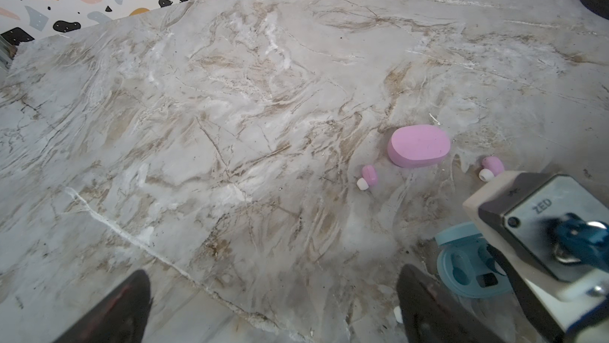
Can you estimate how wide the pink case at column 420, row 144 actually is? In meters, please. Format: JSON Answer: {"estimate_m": 0.042}
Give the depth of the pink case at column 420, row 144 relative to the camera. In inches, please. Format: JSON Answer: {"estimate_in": 10.4}
